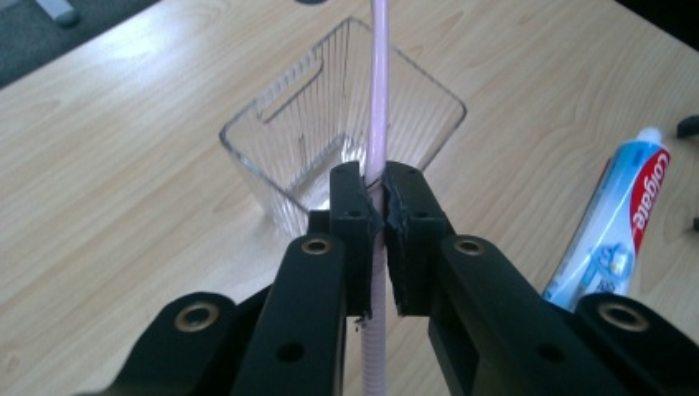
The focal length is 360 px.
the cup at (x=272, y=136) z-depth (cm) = 22
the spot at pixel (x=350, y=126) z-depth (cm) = 29
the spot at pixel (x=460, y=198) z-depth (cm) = 30
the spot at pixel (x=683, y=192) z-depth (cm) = 32
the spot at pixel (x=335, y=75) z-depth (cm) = 23
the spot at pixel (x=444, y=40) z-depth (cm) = 36
